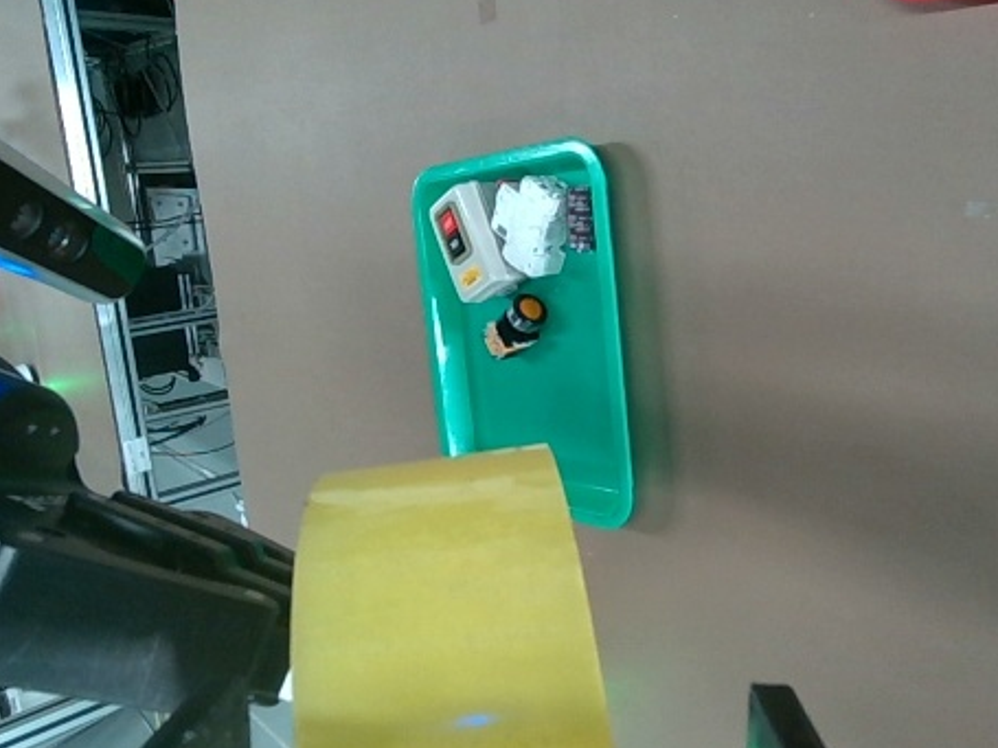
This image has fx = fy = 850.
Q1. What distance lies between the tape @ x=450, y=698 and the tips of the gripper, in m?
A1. 0.015

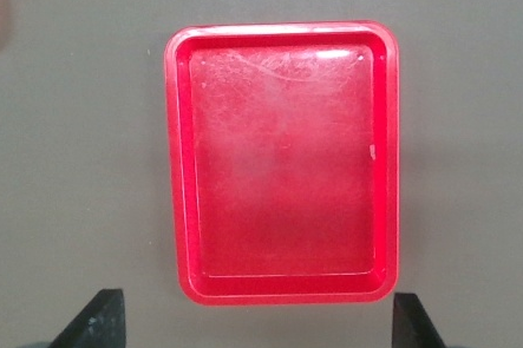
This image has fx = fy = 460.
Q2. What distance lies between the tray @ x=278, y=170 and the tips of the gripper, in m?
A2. 0.397

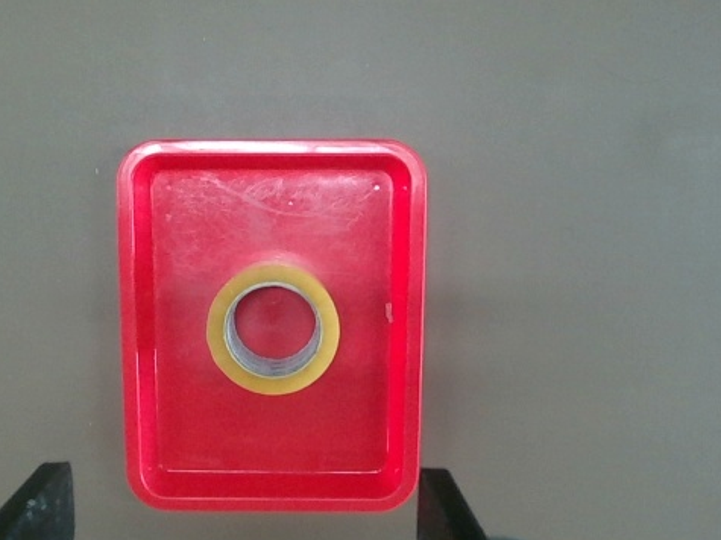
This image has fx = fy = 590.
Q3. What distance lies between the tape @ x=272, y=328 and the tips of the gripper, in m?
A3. 0.382

